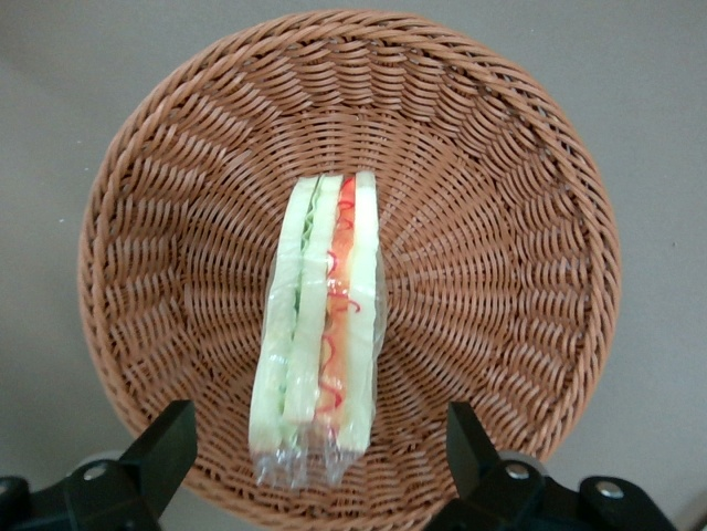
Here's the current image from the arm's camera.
Rotating the image by a half turn, which half holds the basket located at 167,221, right or left?
(a) left
(b) right
(b) right
Which side of the frame, right or left, holds the basket located at 167,221?
(a) left
(b) right
(a) left
